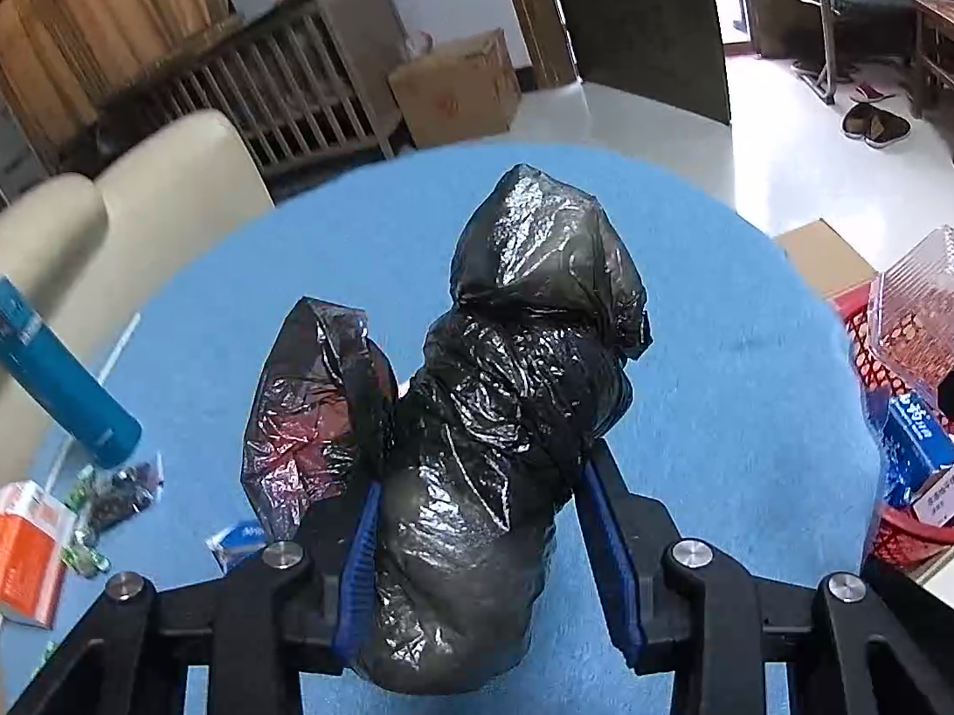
Is the black plastic bag near (521, 377) narrow enough to fit between the fingers when they open to 90mm? Answer: Yes.
In the photo, does the black plastic bag near (521, 377) lie right or left of the basket near (905, 542)? Answer: Left.
relative to the camera, is the basket near (905, 542) farther or closer than the black plastic bag near (521, 377)? Answer: Farther.
Relative to the basket near (905, 542), is the black plastic bag near (521, 377) up or down in the image? Answer: Up.
